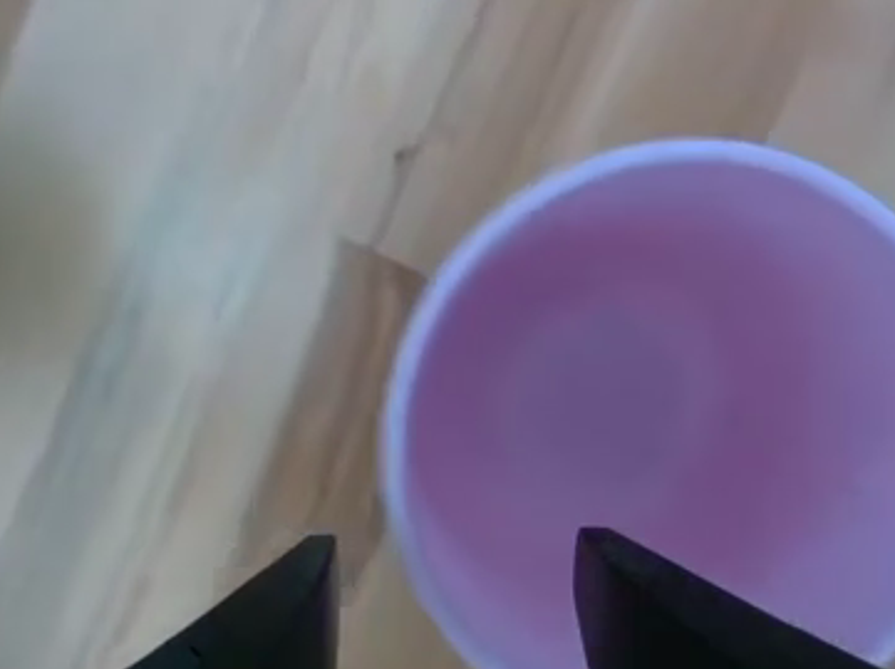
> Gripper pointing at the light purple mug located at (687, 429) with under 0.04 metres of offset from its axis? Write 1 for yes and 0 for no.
0
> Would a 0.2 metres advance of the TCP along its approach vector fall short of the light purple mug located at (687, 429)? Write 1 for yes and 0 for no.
0
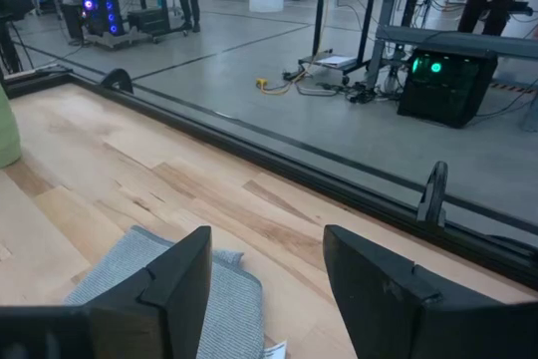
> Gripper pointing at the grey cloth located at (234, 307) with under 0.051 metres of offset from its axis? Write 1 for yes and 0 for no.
0
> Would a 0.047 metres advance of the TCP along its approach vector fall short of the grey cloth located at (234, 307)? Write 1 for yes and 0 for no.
1
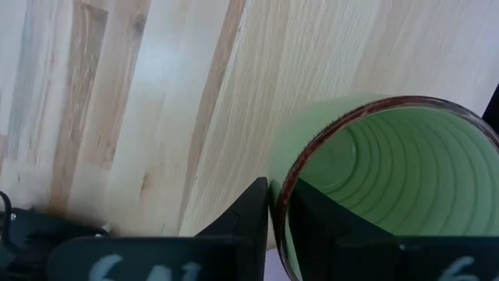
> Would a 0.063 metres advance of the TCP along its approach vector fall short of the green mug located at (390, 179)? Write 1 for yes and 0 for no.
0
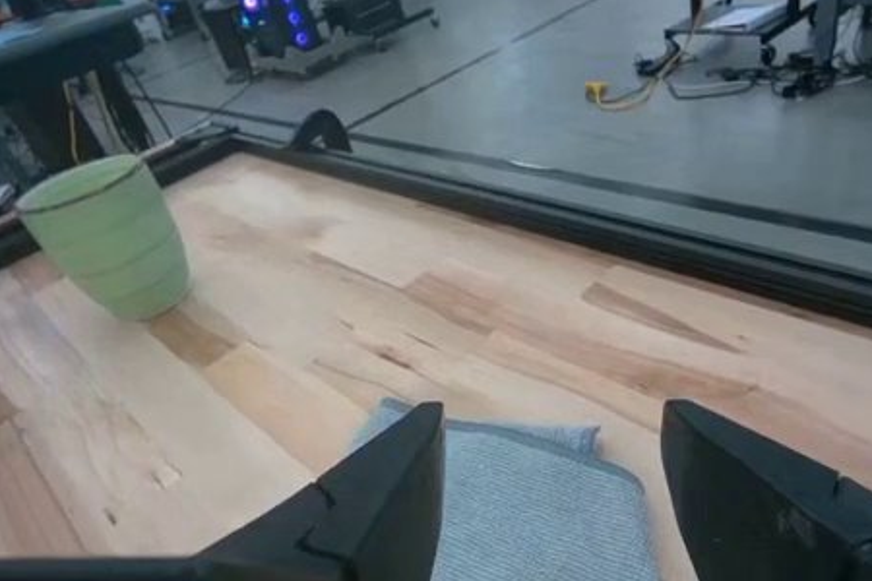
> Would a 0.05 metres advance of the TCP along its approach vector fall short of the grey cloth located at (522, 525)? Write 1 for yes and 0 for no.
1
